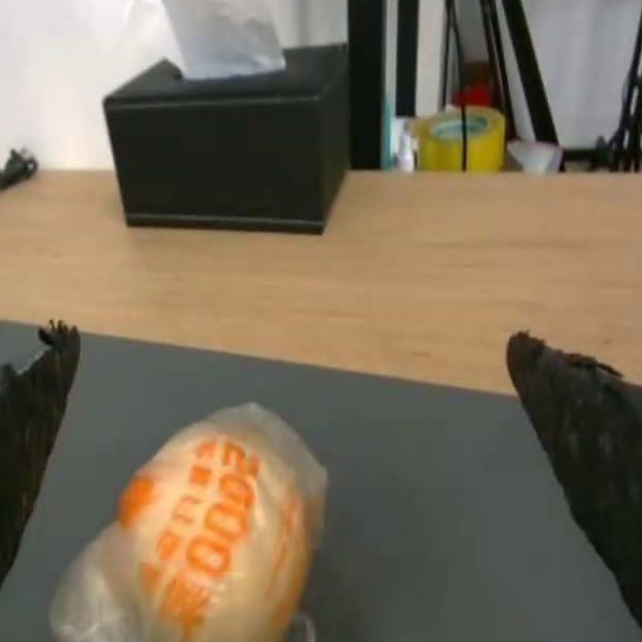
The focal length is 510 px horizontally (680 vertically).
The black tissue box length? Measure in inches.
close to 8.6 inches
